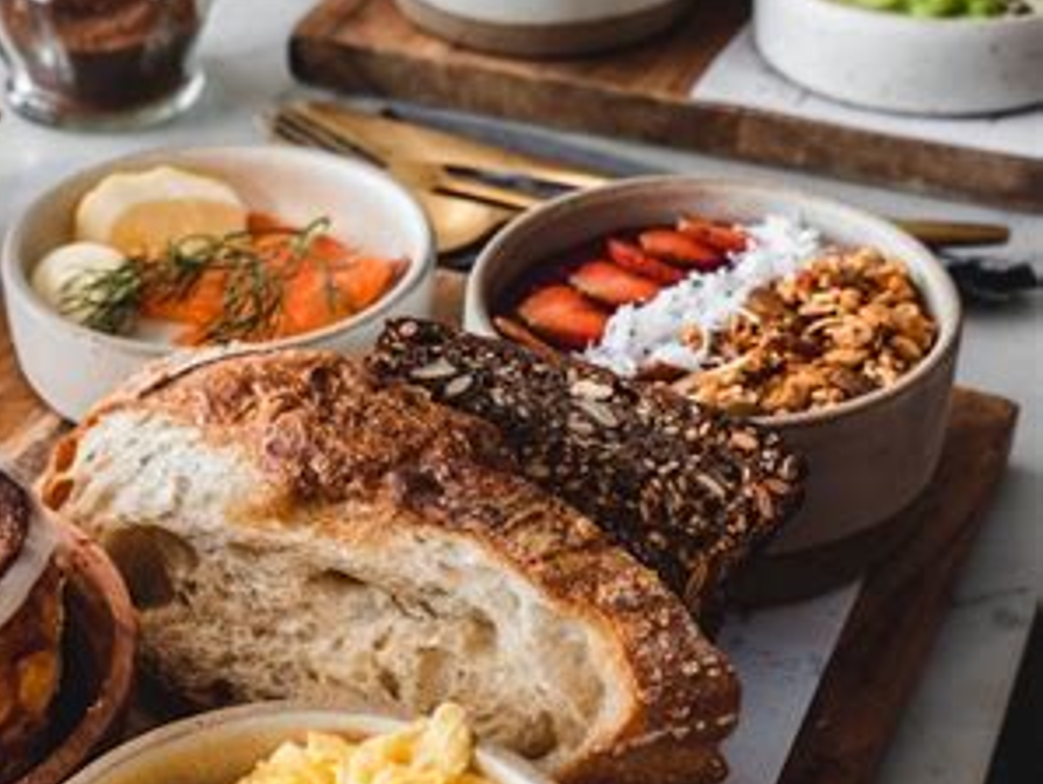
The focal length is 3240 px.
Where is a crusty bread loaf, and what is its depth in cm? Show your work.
Position in the image: (386, 568)
Edge pixels: (78, 428), (729, 722)
Span in pixels = sqrt((729 - 78)^2 + (722 - 428)^2) = 714 px
Physical span: about 16.1 cm
Depth = focal length * physical span / span in pixels = 3240 * 16.1 / 714 = 73.1 cm
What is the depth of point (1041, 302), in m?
0.941
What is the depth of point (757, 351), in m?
0.810
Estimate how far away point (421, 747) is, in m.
0.678
